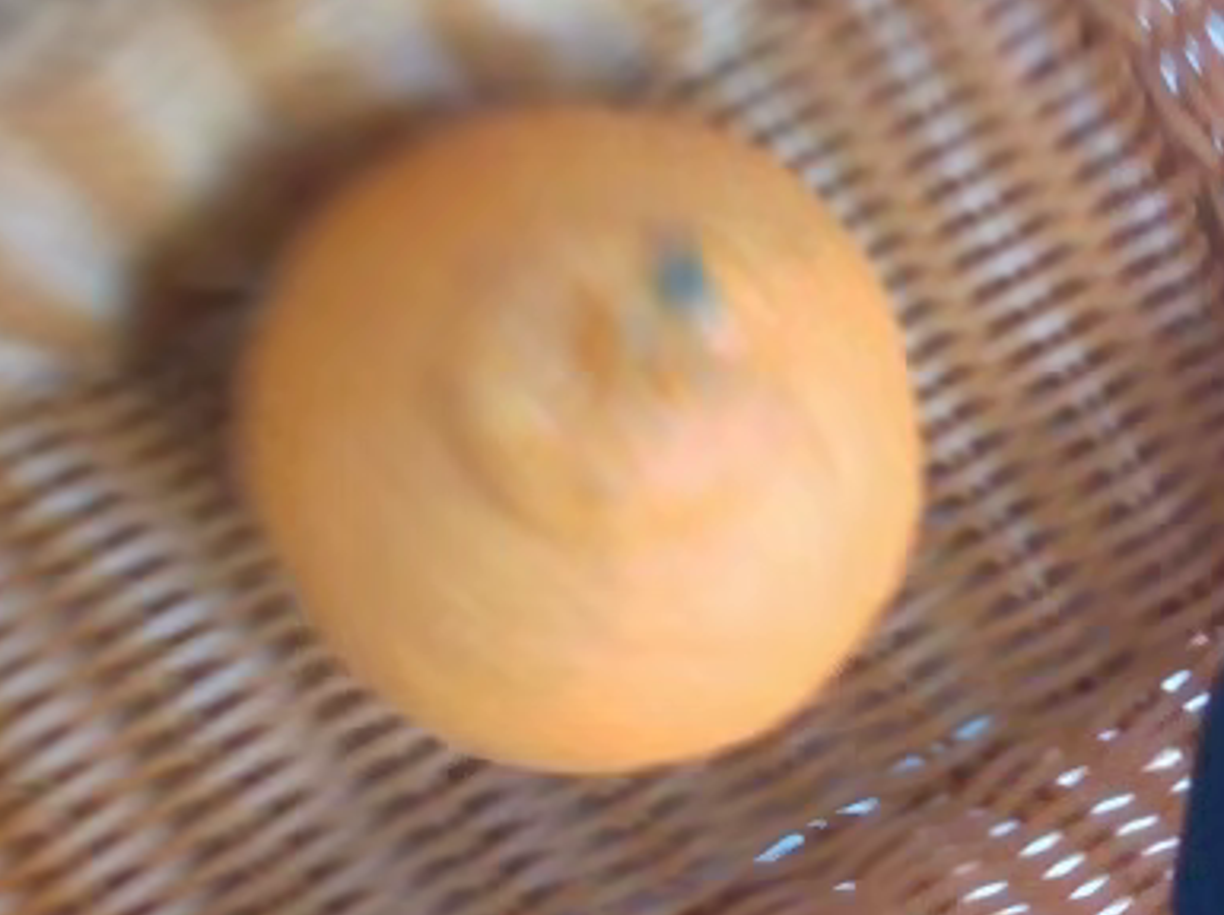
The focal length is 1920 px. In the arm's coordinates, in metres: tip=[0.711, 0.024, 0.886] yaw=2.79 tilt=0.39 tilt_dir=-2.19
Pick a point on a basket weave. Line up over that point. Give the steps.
Basket weave: pixel (1095, 74)
Spot straight below the gripper: (421, 512)
Gap right in the image ≈ 0.099 m
Gap up in the image ≈ 0.062 m
Image right, in the arm's axes = (cos(yaw), sin(yaw)) = (cos(2.79), sin(2.79)) = (-0.939, 0.344)
Image up, in the arm's axes = (-sin(yaw), cos(yaw)) = (-0.344, -0.939)
Move = gap right × image right + gap up × image up = 0.099 × (-0.939, 0.344) + 0.062 × (-0.344, -0.939) = (-0.114, -0.024) m
New position = tip + move = (0.711, 0.024) + (-0.114, -0.024) = (0.597, 0.000) m
Length of the move = √((-0.114)² + (-0.024)²) = 0.116 m
Lined up before the move (within 0.02 m)? 0.116 ≥ 0.02, so no
